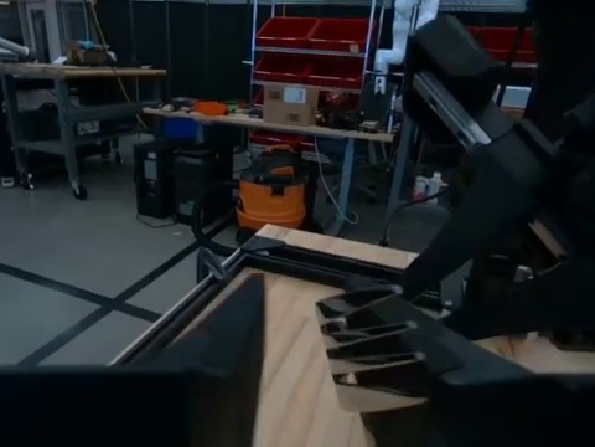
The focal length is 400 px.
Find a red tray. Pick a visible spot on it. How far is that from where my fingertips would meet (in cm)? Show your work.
Where the fingertips would meet: at (314, 297), depth ≈ 11.0 cm
Red tray: at (284, 31), depth ≈ 397.5 cm
Forward = object depth − fingertip depth = 397.5 − 11.0 = 386.5 cm
Right of the fingertips ≈ 5.7 cm
Down from the fingertips ≈ -196.0 cm
Straight-line distance = √(forward² + right² + down²) = √(386.5² + 5.7² + (-196.0)²) = 433.4 cm
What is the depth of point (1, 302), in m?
1.94
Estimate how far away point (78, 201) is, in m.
3.25
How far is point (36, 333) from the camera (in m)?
1.74
